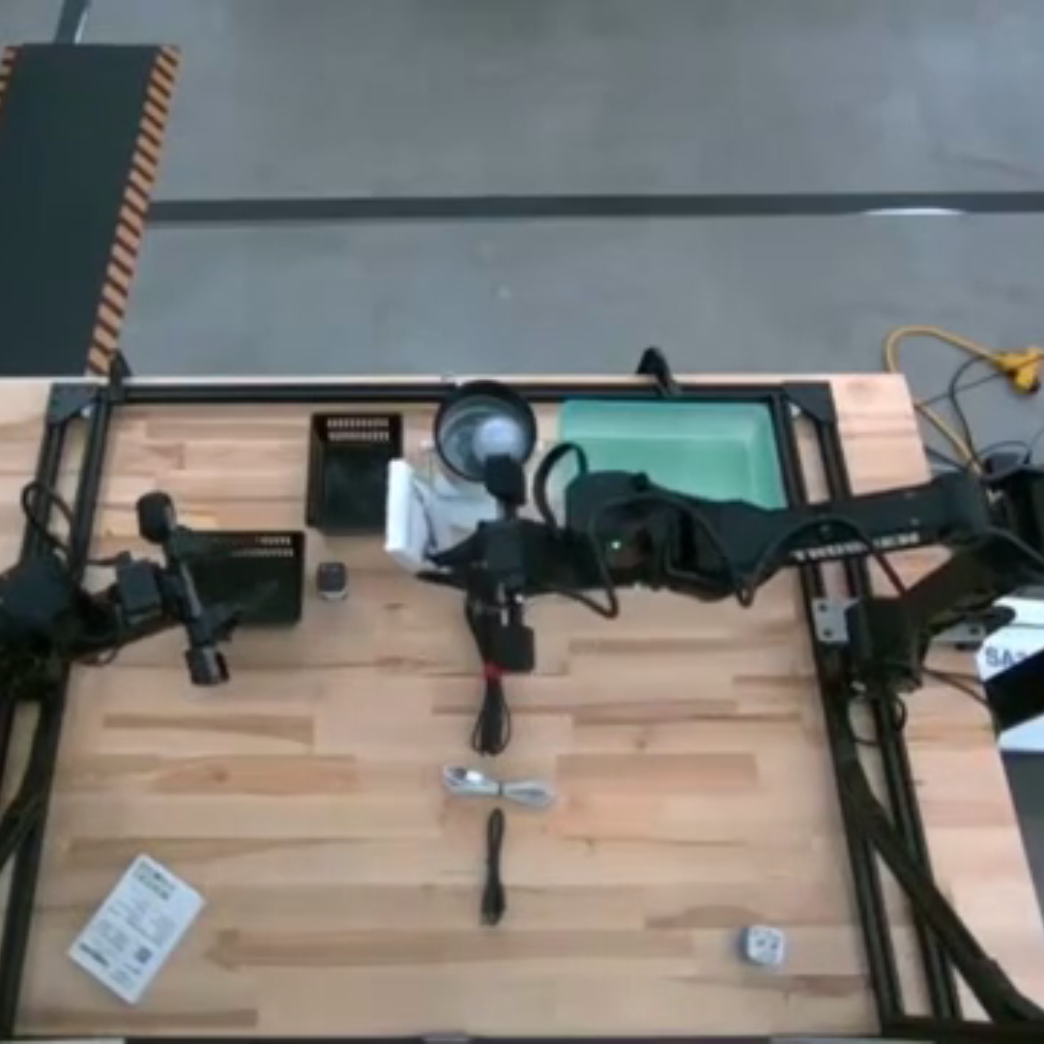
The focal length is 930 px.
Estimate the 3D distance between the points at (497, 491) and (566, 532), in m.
0.069
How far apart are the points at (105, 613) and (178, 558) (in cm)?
8.1
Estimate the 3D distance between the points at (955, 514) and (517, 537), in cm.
31.3
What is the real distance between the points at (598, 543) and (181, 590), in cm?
39.0
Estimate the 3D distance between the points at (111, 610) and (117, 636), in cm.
2.5
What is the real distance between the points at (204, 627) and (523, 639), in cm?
28.5
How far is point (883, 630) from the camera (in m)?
0.886
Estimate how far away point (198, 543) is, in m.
0.858
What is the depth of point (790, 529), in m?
0.716
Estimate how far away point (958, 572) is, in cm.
78.1
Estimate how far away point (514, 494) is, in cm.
79.5
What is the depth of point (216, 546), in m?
0.861
